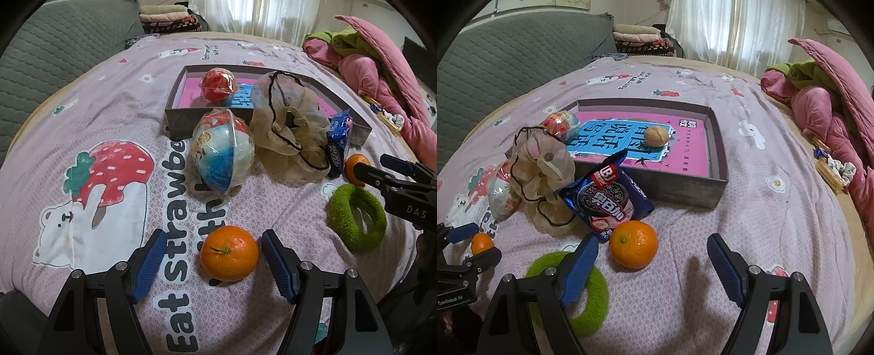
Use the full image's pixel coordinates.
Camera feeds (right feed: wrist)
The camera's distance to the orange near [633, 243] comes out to five inches.
